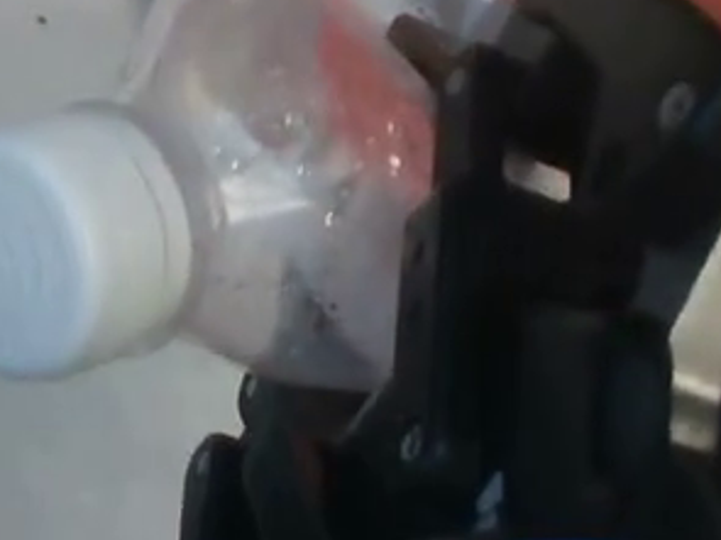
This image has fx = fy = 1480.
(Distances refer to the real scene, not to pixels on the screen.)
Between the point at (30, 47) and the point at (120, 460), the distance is 15.4cm.
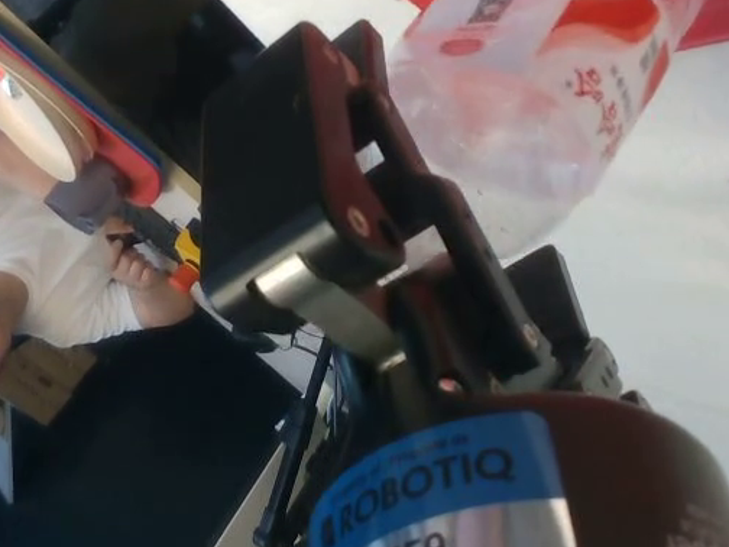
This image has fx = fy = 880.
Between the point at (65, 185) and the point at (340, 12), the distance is 84.9cm.
